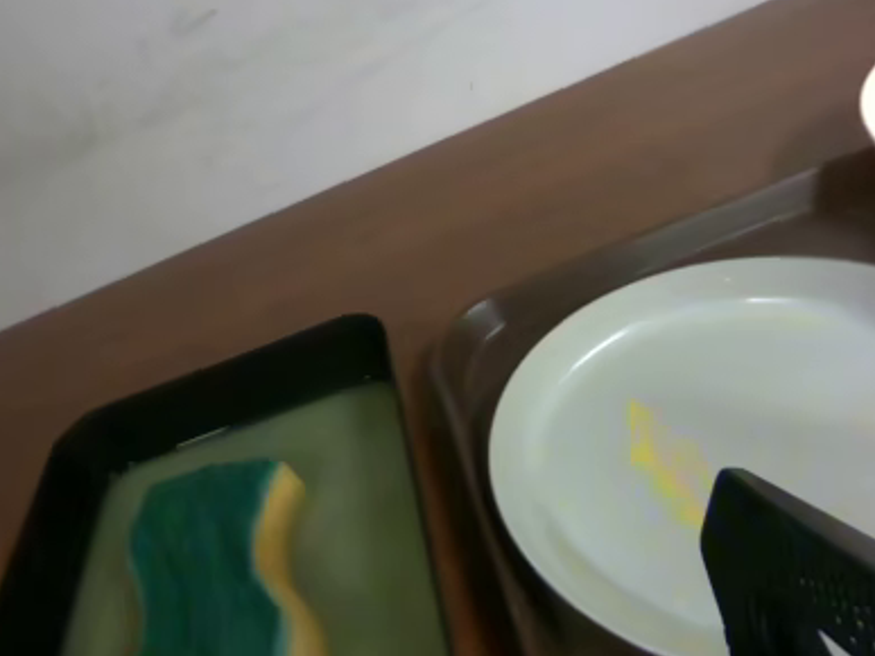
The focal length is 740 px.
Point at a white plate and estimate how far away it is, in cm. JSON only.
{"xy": [801, 369], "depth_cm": 29.1}
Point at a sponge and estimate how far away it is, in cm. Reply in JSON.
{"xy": [227, 614], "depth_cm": 26.1}
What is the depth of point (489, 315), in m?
0.39
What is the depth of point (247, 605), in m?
0.26
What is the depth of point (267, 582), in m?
0.27
